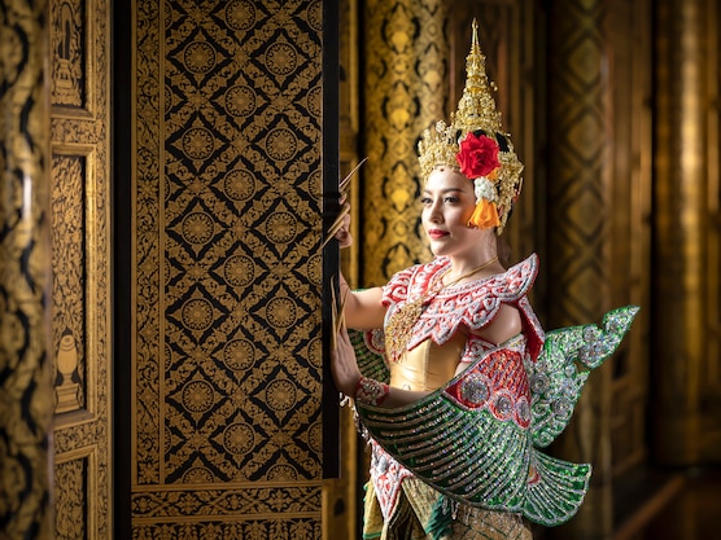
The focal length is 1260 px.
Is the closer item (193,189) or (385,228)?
(193,189)

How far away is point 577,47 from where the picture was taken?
535 cm

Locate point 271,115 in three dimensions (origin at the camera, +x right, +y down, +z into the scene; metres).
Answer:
(-0.22, -0.38, 3.14)

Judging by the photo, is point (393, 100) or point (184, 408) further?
point (393, 100)

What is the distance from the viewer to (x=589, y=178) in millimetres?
5331

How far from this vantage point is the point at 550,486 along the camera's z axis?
10.7 feet

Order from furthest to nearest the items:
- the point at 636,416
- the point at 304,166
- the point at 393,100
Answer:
the point at 636,416, the point at 393,100, the point at 304,166

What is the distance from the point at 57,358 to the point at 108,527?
471mm

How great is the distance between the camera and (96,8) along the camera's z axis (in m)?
3.12

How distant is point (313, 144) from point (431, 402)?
0.70 m

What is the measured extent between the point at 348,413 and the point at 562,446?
132 cm

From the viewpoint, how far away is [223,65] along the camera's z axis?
314cm

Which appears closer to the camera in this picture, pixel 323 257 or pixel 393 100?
pixel 323 257

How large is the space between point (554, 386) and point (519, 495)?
40 centimetres

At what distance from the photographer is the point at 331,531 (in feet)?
14.4

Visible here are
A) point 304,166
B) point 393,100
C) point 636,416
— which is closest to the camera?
point 304,166

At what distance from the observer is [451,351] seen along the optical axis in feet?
10.2

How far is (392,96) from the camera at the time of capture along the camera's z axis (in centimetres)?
448

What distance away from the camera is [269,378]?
3.16 metres

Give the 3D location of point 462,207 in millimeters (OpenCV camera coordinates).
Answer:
(253, -155, 3133)

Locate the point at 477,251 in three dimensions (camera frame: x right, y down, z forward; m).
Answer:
(0.30, -0.05, 3.19)

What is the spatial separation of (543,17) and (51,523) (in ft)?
12.6

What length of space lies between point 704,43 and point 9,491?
19.5 feet
